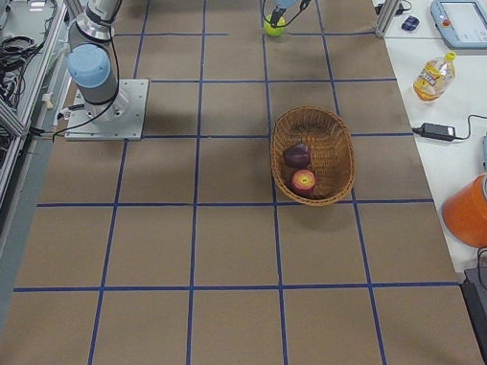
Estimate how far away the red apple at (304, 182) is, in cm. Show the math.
Physical size ≈ 7.1 cm
Edges: (291, 182), (316, 182)
Size in pixels = 316 - 291 = 25 px
Focal length ≈ 350 px
Depth = focal length × physical size / size in pixels = 350 × 7.1 / 25 = 99.4 cm
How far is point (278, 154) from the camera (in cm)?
108.1
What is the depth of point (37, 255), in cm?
98.7
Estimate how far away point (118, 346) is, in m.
0.879
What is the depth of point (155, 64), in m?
1.338
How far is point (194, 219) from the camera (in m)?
1.038
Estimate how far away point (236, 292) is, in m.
0.937
